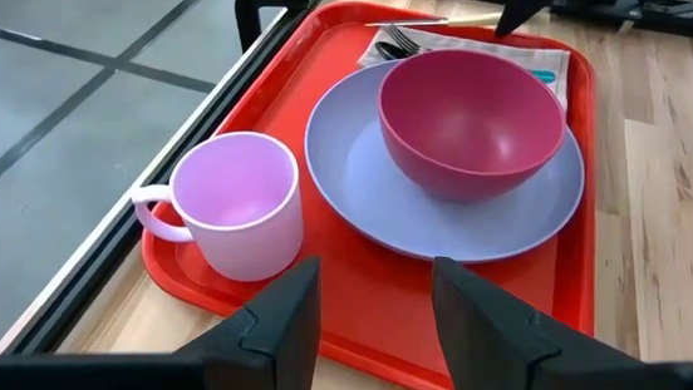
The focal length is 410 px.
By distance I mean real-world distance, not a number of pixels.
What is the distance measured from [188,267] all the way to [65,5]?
274.5cm

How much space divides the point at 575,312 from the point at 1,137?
83.48 inches

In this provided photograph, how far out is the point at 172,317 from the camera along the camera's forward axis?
1.013 ft

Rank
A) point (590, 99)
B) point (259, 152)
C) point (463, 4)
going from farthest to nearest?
point (463, 4) > point (590, 99) > point (259, 152)

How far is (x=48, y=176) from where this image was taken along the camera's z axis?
1524mm

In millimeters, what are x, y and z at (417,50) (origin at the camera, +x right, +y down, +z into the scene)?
(86, -176, 502)

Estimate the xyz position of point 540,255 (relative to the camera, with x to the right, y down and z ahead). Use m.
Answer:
(0.164, 0.051, 0.341)

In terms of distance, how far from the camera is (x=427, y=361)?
0.287m

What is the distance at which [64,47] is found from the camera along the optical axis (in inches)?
81.62

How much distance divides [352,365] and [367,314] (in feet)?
0.155

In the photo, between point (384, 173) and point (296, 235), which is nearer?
point (296, 235)

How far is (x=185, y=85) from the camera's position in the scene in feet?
6.147

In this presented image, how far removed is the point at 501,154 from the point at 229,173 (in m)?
0.240

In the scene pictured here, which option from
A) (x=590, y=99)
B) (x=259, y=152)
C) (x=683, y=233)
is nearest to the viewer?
(x=259, y=152)

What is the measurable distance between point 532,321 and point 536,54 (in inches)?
20.12

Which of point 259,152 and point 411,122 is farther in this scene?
point 411,122

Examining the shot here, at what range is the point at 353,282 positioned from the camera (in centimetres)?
32.5

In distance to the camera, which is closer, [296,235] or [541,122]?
[296,235]

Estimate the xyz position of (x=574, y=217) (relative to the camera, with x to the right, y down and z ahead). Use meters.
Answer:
(0.198, 0.020, 0.351)

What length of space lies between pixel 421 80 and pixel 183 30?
2152 mm

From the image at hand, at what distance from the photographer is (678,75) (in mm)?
498

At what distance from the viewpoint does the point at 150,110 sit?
1.766 metres

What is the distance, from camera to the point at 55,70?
1.949m
